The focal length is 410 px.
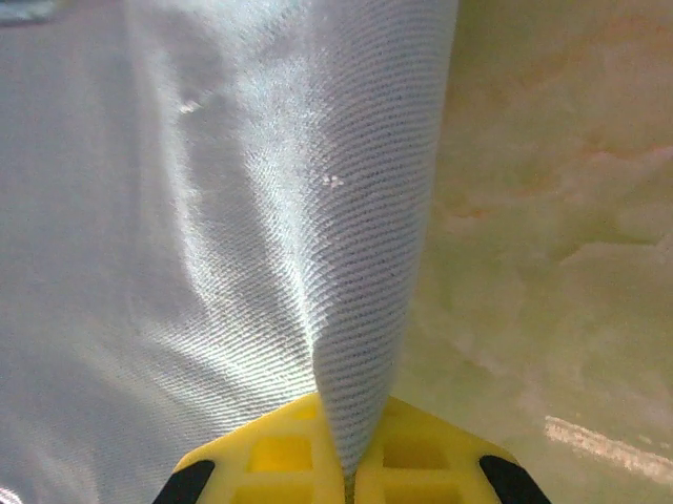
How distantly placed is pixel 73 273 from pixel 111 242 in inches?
1.38

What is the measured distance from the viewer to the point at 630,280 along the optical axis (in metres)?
0.125

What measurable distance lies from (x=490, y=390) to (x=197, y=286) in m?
0.135

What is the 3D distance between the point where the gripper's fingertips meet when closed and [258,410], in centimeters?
9.8

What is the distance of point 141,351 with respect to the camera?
211mm

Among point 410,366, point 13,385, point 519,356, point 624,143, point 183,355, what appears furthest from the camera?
point 13,385

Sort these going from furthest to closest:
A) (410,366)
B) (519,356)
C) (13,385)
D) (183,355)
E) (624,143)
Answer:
(13,385) > (183,355) > (410,366) > (519,356) > (624,143)

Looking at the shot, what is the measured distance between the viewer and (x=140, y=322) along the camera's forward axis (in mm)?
213

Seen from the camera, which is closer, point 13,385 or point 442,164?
point 442,164

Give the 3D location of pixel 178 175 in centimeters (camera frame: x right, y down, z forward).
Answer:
(-8.0, -3.8, 20.2)

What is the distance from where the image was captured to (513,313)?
0.475 feet

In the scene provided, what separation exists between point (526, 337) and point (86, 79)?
259mm

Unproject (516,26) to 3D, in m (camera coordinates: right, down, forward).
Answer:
(0.060, -0.076, 0.136)

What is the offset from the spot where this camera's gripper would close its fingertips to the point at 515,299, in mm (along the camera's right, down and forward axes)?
(60, -20, 51)

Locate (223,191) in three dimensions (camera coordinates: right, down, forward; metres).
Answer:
(-0.053, -0.028, 0.188)

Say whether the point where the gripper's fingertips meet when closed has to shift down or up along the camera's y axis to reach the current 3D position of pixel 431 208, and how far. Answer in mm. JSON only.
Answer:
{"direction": "up", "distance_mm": 54}

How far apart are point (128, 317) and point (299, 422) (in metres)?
0.177

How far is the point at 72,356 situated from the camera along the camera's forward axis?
0.230 metres

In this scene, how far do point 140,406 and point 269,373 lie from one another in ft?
0.277

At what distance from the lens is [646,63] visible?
0.389ft

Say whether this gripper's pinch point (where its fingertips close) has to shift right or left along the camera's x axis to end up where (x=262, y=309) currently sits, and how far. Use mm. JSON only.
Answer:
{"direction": "left", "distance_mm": 35}

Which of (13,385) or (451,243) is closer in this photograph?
(451,243)

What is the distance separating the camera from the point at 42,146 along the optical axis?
24.0 cm

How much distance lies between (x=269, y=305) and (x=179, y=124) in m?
0.103

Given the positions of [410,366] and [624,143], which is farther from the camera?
[410,366]

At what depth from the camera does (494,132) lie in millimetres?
143

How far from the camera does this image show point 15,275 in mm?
244
